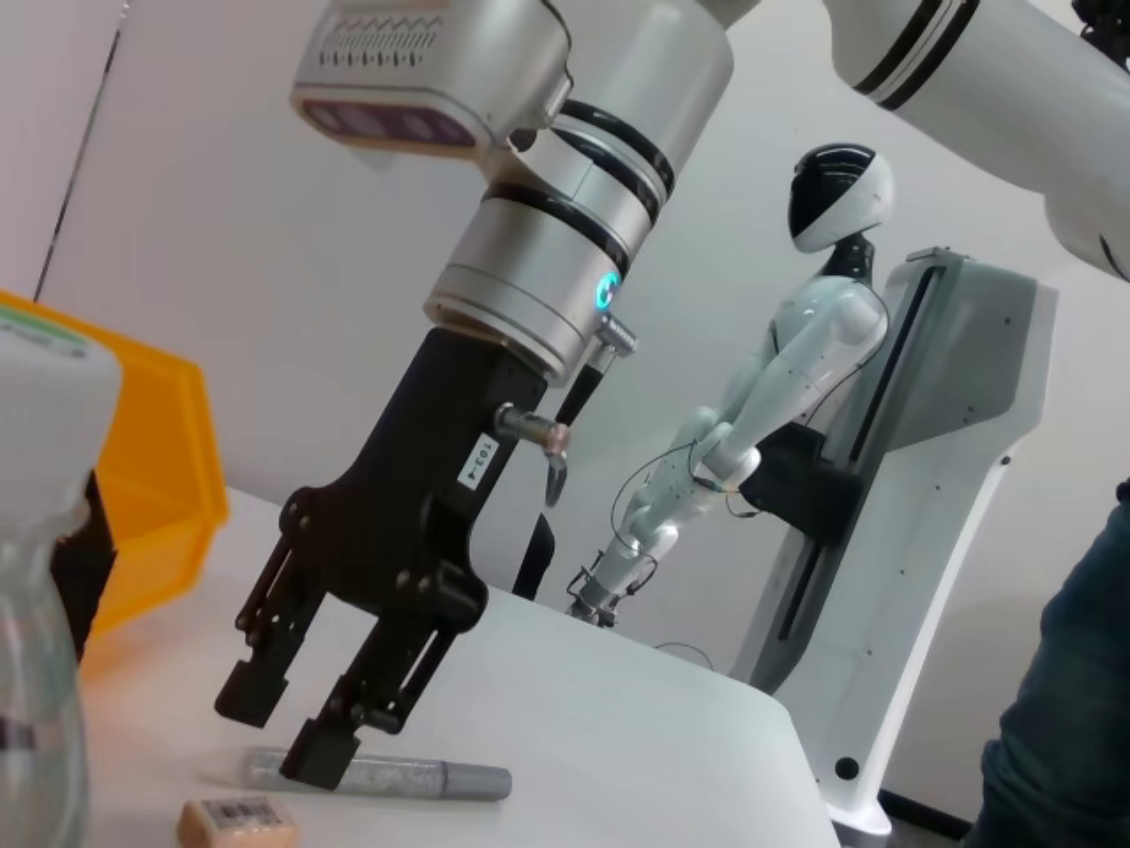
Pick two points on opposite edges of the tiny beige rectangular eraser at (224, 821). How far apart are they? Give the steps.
Real size ≈ 3.6 cm
Edge pixels: (179, 821), (292, 821)
Size in the image = 292 - 179 = 113 px
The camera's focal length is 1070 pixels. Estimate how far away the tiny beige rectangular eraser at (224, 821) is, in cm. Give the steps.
Depth = focal length * real size / size in the image = 1070 * 3.6 / 113 = 34.1 cm
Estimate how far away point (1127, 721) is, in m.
1.216
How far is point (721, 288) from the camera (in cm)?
260.7
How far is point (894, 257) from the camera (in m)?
2.574
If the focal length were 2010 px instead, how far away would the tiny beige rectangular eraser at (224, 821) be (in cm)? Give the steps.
Depth = focal length * real size / size in the image = 2010 * 3.6 / 113 = 64.0 cm
